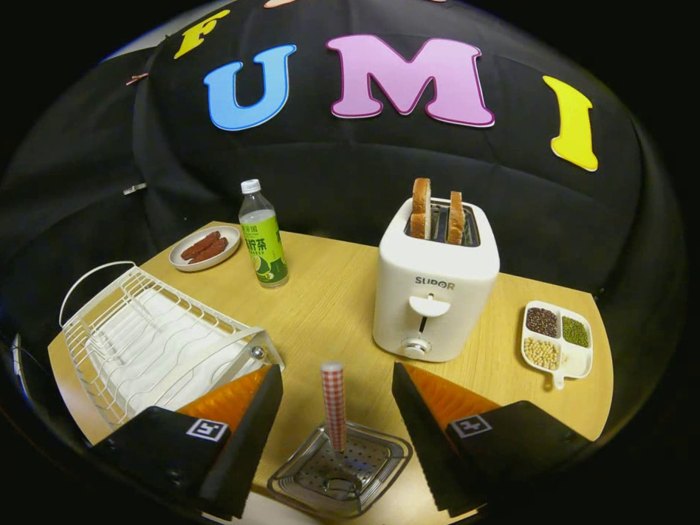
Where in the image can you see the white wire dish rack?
(156, 341)

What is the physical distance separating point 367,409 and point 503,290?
1.146ft

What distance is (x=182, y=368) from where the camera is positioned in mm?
247

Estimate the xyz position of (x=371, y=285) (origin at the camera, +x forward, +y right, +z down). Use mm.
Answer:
(425, 39, 46)

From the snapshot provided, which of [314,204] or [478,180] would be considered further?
[314,204]

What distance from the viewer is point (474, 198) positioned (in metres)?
0.474

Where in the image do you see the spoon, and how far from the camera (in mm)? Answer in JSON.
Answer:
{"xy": [334, 404], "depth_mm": 130}

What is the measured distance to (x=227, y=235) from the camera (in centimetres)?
59.5

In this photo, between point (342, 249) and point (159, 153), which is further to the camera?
point (159, 153)

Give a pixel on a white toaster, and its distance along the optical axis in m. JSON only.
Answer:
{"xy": [433, 285], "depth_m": 0.208}

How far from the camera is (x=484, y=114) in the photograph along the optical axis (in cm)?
34.4

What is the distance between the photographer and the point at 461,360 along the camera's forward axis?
0.275 m

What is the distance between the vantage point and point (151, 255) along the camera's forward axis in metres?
0.806

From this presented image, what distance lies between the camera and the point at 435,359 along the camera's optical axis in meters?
0.269

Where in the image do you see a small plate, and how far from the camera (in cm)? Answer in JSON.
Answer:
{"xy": [204, 247], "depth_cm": 52.8}

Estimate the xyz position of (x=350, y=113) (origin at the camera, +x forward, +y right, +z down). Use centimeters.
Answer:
(43.3, 0.5, -37.5)

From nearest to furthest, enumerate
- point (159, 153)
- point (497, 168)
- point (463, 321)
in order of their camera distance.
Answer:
1. point (463, 321)
2. point (497, 168)
3. point (159, 153)

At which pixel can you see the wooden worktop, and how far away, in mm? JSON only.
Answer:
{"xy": [334, 308], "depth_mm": 377}

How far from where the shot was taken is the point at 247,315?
0.359 meters

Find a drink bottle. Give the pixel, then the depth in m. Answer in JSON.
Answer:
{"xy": [264, 234], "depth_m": 0.359}

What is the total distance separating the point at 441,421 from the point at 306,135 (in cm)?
61.2

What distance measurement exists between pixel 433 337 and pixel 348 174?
1.474 feet

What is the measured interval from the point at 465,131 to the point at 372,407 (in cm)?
56.8
